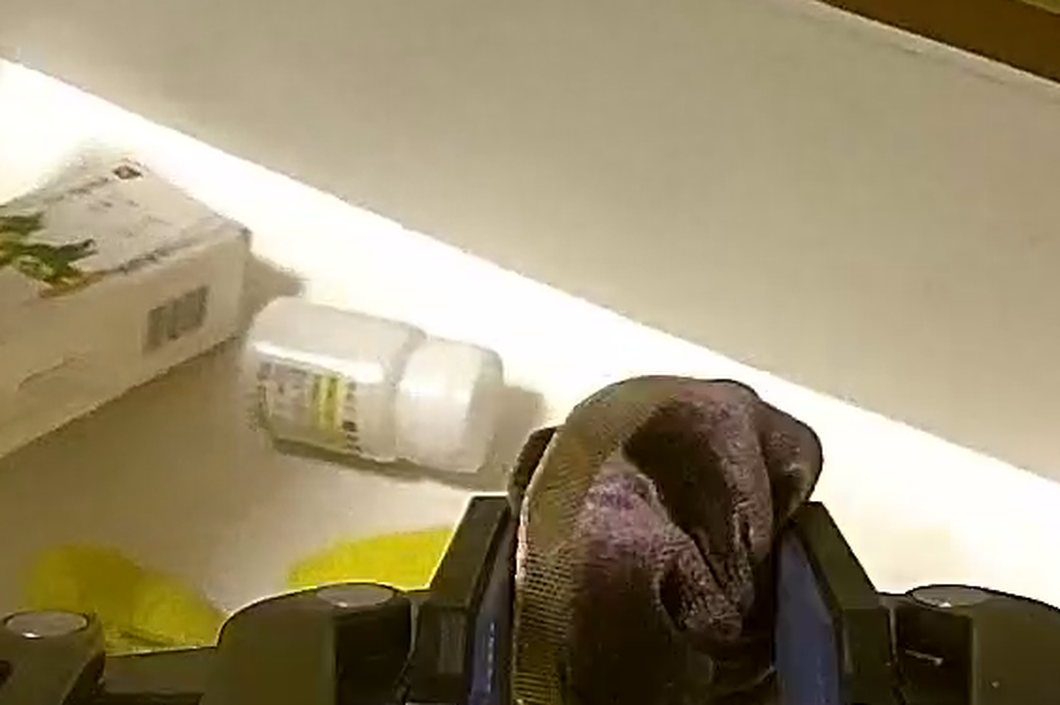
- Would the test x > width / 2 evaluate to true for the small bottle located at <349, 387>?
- no
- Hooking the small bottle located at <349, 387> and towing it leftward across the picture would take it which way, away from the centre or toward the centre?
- away from the centre
